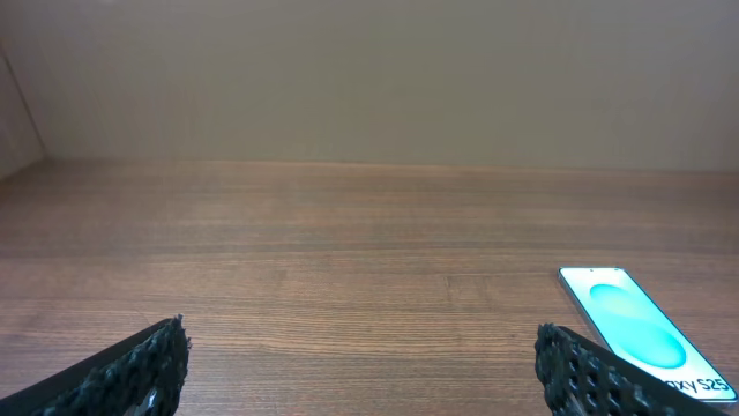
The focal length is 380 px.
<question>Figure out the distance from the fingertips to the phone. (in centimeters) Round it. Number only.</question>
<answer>33</answer>
